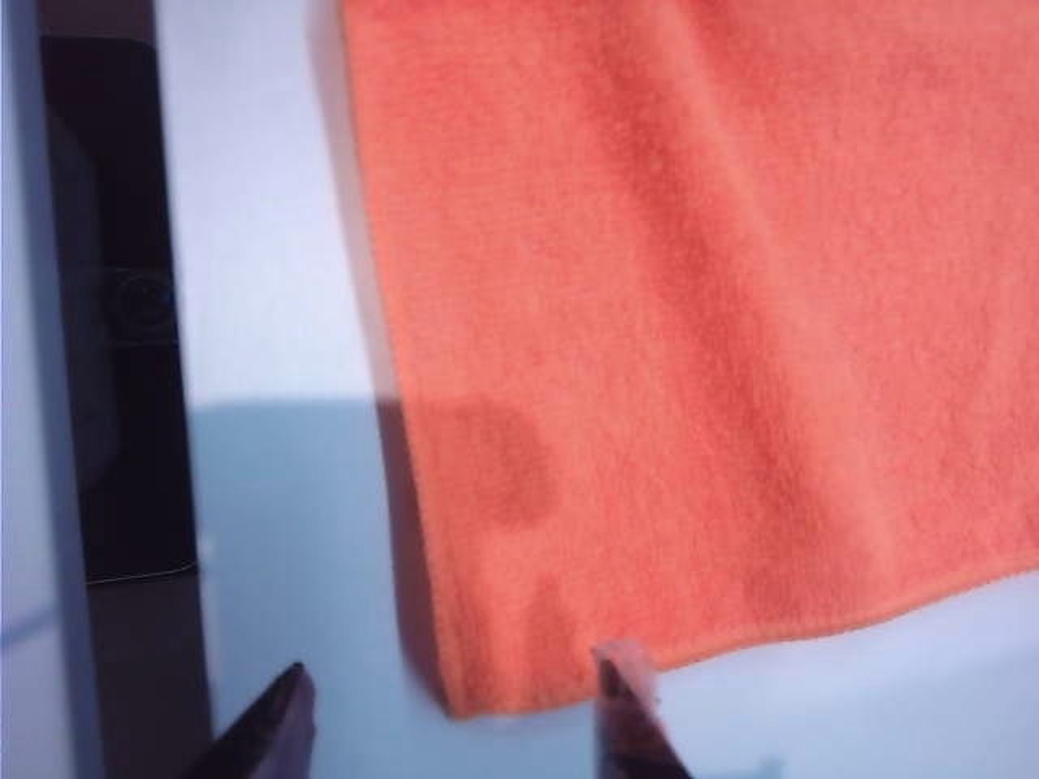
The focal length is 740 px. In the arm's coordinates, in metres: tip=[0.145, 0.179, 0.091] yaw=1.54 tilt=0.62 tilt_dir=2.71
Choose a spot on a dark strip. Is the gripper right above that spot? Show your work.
Dark strip: at (122, 325)
Where the gripper would land: (410, 560)
Gap right in the image ≈ -0.060 m
Gap up in the image ≈ 0.049 m
Image right, in the arm's axes = (cos(yaw), sin(yaw)) = (cos(1.54), sin(1.54)) = (0.031, 1.000)
Image up, in the arm's axes = (-sin(yaw), cos(yaw)) = (-1.000, 0.031)
Move = gap right × image right + gap up × image up = -0.060 × (0.031, 1.000) + 0.049 × (-1.000, 0.031) = (-0.051, -0.058) m
New position = tip + move = (0.145, 0.179) + (-0.051, -0.058) = (0.094, 0.121) m
Length of the move = √((-0.051)² + (-0.058)²) = 0.077 m
Lined up (within 0.02 m)? 0.077 ≥ 0.02, so no
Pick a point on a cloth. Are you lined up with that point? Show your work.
Cloth: at (698, 325)
Where the gripper would land: (410, 560)
Gap right in the image ≈ 0.063 m
Gap up in the image ≈ 0.053 m
Image right, in the arm's axes = (cos(yaw), sin(yaw)) = (cos(1.54), sin(1.54)) = (0.031, 1.000)
Image up, in the arm's axes = (-sin(yaw), cos(yaw)) = (-1.000, 0.031)
Move = gap right × image right + gap up × image up = 0.063 × (0.031, 1.000) + 0.053 × (-1.000, 0.031) = (-0.051, 0.065) m
New position = tip + move = (0.145, 0.179) + (-0.051, 0.065) = (0.094, 0.244) m
Length of the move = √((-0.051)² + 0.065²) = 0.083 m
Lined up (within 0.02 m)? 0.083 ≥ 0.02, so no
